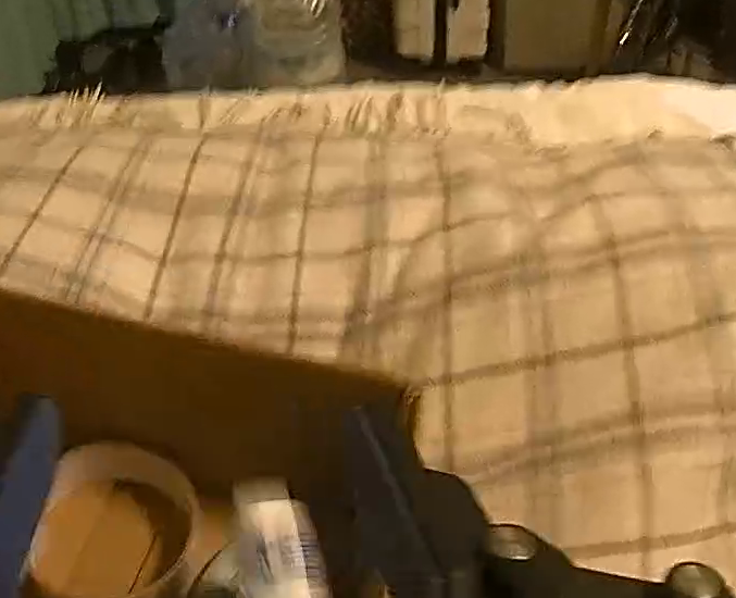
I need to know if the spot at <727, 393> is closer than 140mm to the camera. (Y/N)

N

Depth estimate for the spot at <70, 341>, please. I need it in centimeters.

About 25.4cm.

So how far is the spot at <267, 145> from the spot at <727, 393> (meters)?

My estimate is 0.368m.

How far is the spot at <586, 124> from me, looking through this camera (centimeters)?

Estimated at 64.4cm.

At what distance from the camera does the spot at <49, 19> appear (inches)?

Close to 75.7in.

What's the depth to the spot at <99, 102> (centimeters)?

Its depth is about 66.5cm.

